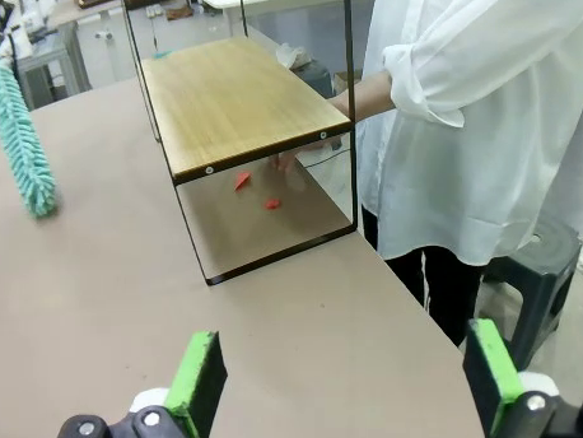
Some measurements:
pixel (232, 255) compared to pixel (536, 332), nearer ... pixel (232, 255)
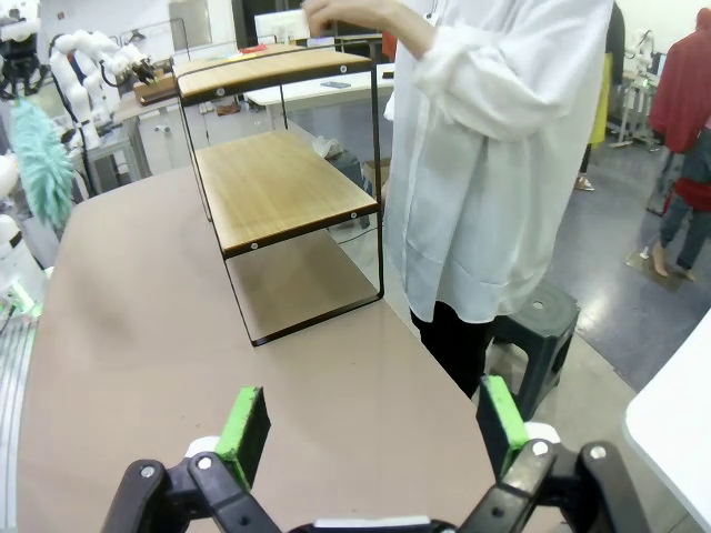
pixel (46, 426) compared to pixel (633, 53), nearer ... pixel (46, 426)
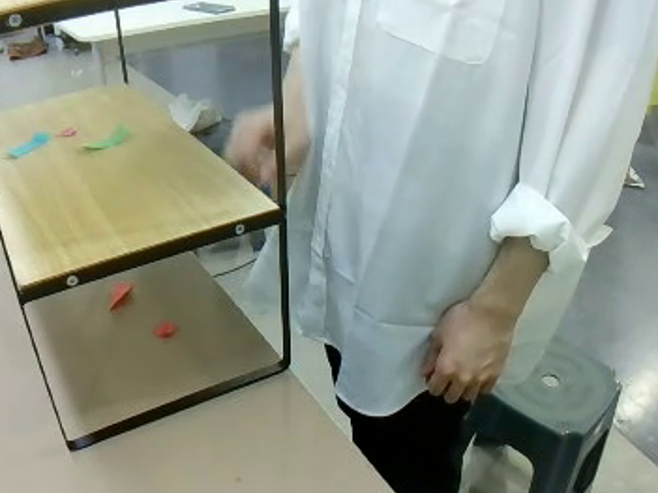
pixel (349, 465) compared to pixel (152, 117), nearer ... pixel (349, 465)
